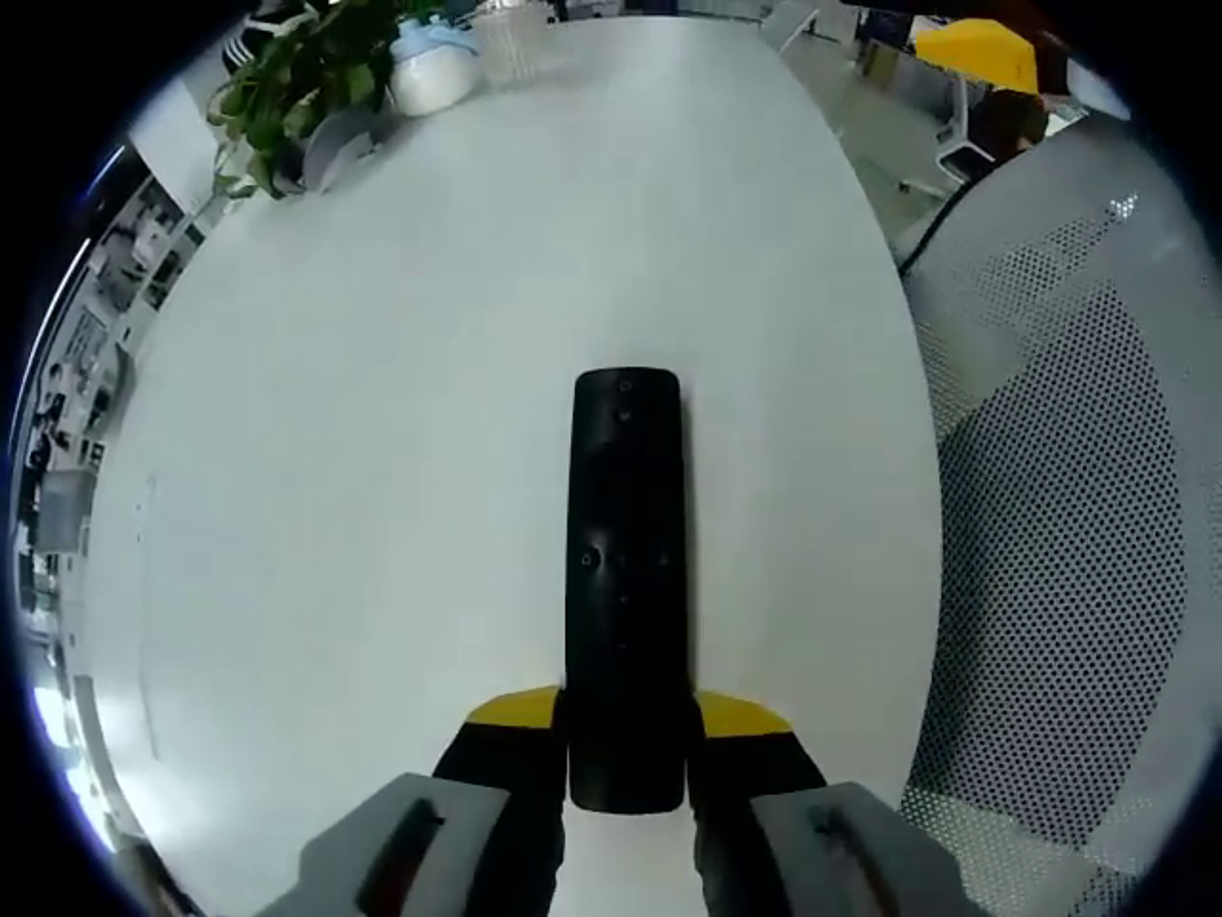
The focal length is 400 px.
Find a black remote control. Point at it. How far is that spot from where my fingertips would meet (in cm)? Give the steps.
Where the fingertips would meet: pixel (623, 646), depth: about 12.4 cm
Black remote control: pixel (625, 572), depth: about 11.5 cm
Forward = object depth - fingertip depth = 11.5 - 12.4 = -0.9 cm
Right of the fingertips: about 0.1 cm
Down from the fingertips: about -2.7 cm
Straight-line distance = sqrt(forward^2 + right^2 + down^2) = sqrt((-0.9)^2 + 0.1^2 + (-2.7)^2) = 2.8 cm
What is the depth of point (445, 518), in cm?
14.7
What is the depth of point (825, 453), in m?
0.146
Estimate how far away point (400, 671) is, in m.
0.132
